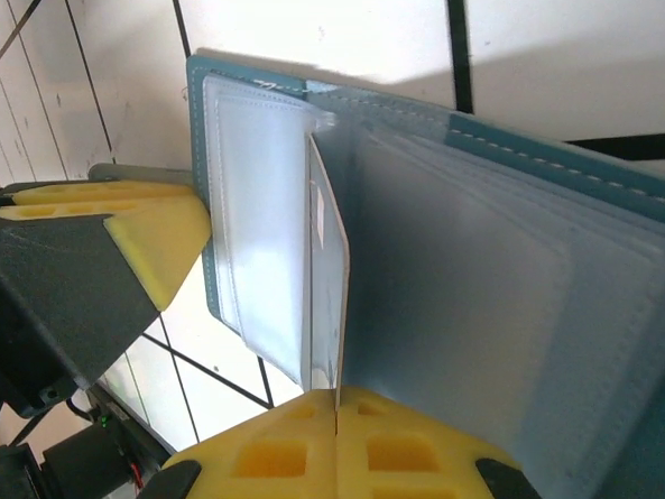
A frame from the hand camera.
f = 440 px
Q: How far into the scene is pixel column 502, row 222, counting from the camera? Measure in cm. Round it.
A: 8 cm
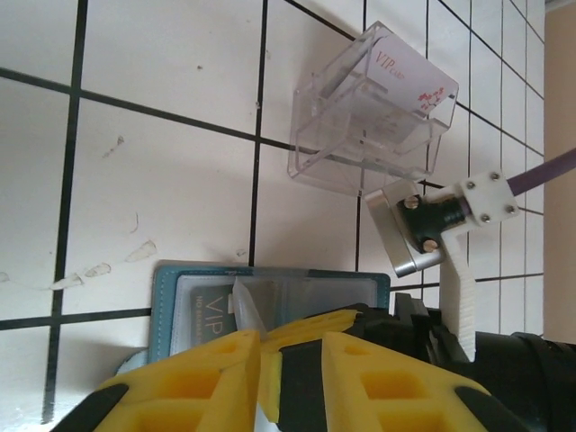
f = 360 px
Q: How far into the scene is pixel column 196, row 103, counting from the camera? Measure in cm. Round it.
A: 19 cm
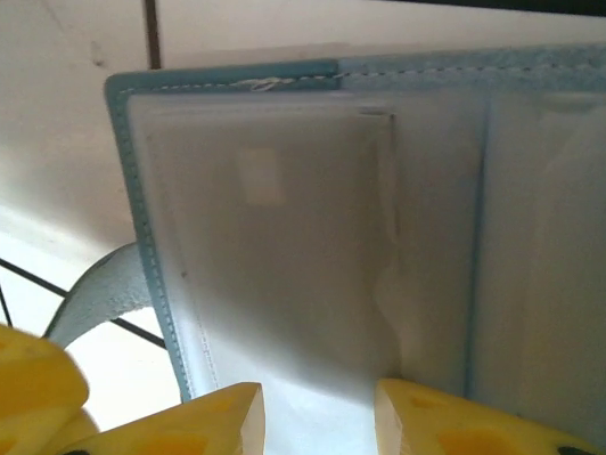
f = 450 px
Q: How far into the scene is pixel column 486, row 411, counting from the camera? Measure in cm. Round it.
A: 7 cm
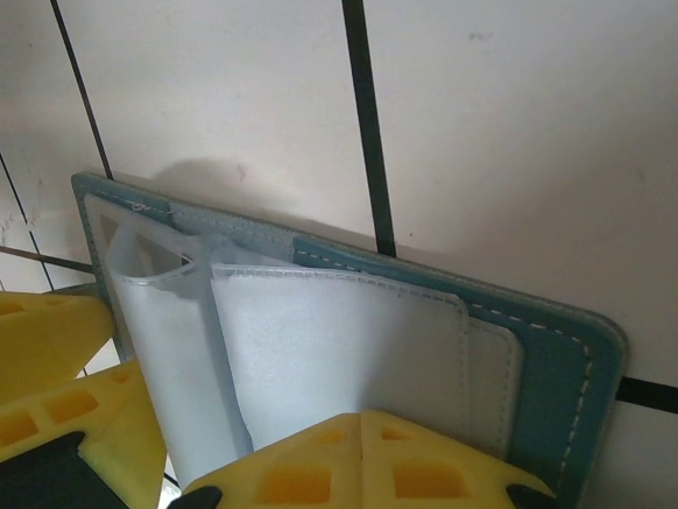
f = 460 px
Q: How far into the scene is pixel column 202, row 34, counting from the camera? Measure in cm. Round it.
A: 9 cm
